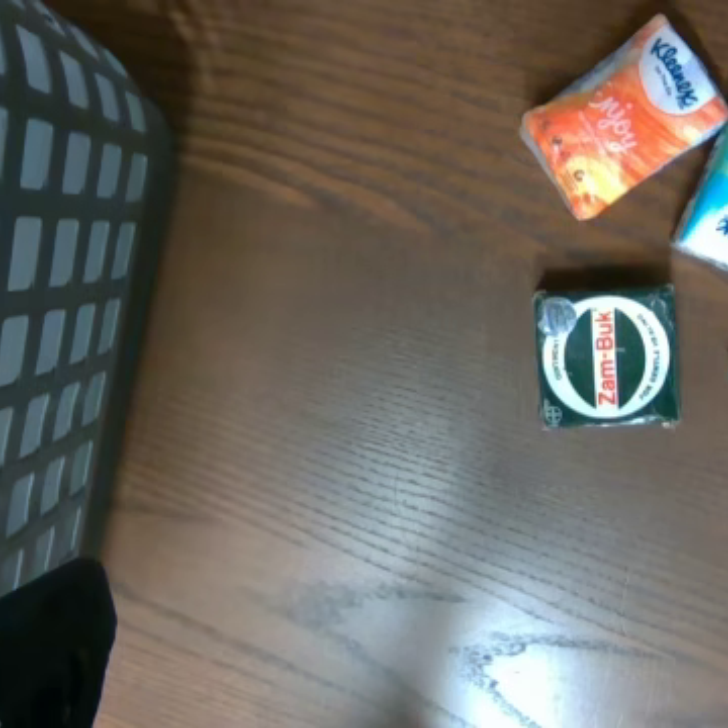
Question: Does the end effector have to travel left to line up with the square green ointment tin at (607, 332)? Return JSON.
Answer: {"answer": false}

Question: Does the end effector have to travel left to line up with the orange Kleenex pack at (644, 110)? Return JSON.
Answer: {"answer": false}

